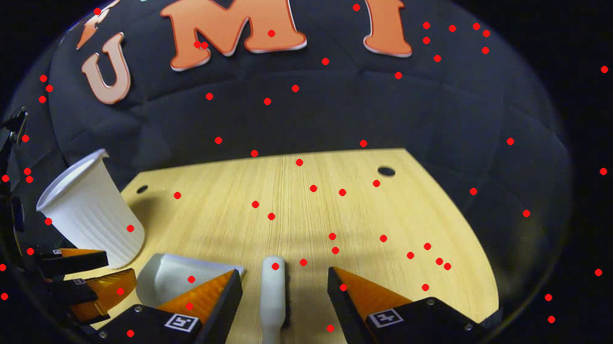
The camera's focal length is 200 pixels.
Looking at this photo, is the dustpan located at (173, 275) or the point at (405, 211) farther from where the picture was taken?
the point at (405, 211)
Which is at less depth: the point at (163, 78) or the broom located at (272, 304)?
the broom located at (272, 304)
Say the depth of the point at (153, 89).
about 36.2 centimeters
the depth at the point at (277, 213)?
about 38.5 centimeters
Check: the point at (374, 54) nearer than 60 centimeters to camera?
yep
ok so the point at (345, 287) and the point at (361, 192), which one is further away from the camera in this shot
the point at (361, 192)
